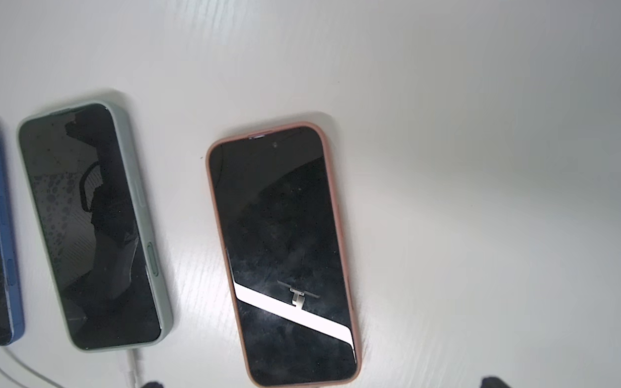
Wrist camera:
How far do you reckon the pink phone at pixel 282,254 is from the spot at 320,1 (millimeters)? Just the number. 139
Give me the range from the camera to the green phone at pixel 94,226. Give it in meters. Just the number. 0.219
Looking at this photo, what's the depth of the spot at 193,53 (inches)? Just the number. 8.3
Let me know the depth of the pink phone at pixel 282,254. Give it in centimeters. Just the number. 20.0
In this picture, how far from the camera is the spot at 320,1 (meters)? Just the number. 0.196
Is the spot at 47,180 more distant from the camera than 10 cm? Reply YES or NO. YES
